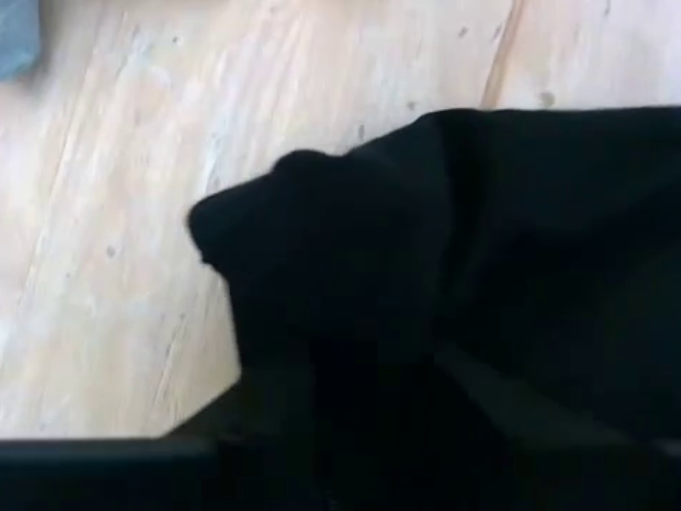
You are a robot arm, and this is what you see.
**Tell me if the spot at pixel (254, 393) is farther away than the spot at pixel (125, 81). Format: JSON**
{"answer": false}

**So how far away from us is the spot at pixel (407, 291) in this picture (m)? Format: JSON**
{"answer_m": 0.098}

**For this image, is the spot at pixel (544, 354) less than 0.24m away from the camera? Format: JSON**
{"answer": true}

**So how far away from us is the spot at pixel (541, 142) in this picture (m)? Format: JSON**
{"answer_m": 0.099}

